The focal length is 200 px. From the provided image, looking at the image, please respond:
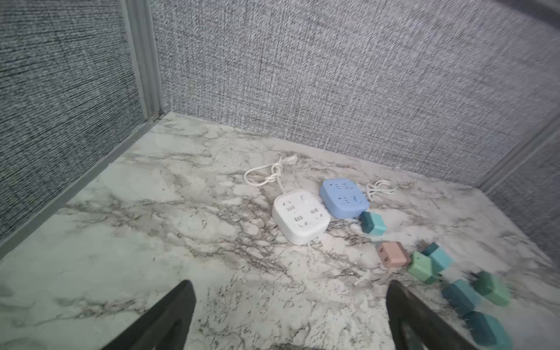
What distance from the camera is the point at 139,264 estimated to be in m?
0.27

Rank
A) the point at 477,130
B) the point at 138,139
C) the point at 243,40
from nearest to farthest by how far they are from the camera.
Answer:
the point at 138,139 < the point at 243,40 < the point at 477,130

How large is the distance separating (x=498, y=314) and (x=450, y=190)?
0.40 m

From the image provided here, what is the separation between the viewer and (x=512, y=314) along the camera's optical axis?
37.7cm

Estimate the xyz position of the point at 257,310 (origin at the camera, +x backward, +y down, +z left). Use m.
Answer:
(-0.273, 0.170, 0.043)

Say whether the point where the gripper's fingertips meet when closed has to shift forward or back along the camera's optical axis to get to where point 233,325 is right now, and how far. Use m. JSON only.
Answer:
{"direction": "forward", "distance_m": 0.159}

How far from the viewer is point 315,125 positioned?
2.126 ft

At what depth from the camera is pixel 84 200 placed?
1.047ft

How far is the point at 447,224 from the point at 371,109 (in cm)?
37.3

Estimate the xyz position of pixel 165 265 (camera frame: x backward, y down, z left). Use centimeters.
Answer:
(-28.3, 11.6, 17.9)

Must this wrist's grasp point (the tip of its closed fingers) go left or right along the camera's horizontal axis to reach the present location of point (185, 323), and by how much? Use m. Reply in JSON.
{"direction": "left", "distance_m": 0.045}

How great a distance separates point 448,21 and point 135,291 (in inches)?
31.92

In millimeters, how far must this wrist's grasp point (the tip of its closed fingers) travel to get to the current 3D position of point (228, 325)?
216

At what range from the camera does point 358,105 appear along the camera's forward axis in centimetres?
61.2

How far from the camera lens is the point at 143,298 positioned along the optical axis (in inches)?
9.81

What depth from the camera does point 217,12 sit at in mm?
473

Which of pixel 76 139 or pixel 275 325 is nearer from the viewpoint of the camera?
pixel 275 325

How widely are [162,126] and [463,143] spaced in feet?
3.16

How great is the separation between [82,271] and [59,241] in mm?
60

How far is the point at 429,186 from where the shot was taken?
65.5 centimetres

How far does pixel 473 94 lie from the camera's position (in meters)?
0.59

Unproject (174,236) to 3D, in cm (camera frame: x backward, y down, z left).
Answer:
(-31.5, 8.7, 18.4)

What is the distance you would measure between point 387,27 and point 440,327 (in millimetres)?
622

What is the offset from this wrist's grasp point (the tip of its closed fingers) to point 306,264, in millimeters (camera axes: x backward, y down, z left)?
(-247, 87, -32)

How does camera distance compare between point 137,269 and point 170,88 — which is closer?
point 137,269

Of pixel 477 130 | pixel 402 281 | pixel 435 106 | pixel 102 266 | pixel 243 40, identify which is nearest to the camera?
pixel 102 266

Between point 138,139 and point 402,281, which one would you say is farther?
point 138,139
